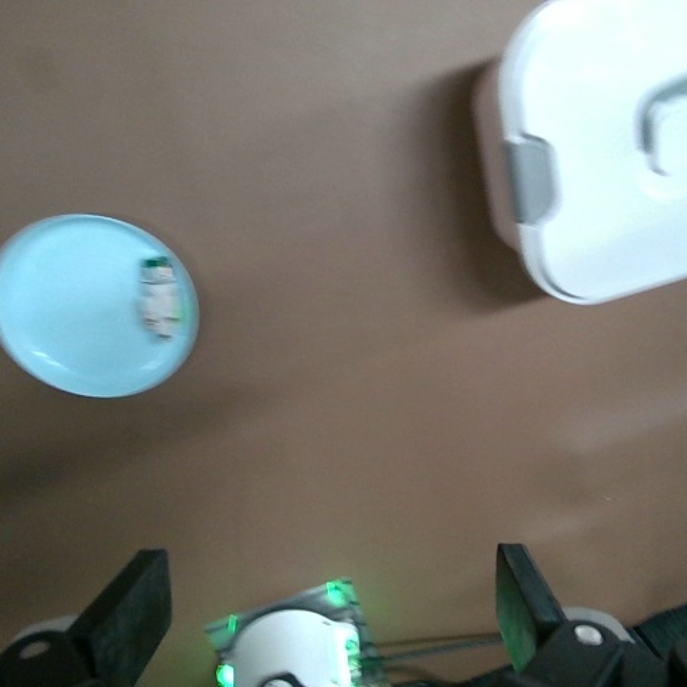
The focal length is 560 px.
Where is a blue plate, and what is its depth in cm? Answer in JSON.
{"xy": [62, 294], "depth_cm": 54.1}
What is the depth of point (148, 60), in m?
0.492
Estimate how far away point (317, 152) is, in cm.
54.5
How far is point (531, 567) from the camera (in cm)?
13.3
